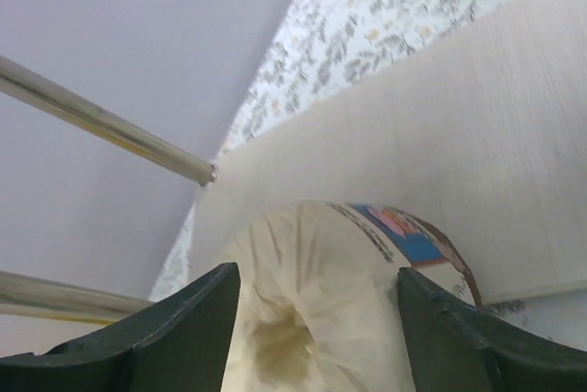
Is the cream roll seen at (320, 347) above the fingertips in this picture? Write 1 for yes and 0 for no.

0.

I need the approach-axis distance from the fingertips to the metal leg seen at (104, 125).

199 mm.

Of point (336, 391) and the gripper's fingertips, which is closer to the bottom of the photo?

Point (336, 391).

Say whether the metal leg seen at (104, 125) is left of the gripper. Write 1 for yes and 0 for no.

1

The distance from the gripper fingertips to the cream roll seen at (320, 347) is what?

26 mm.

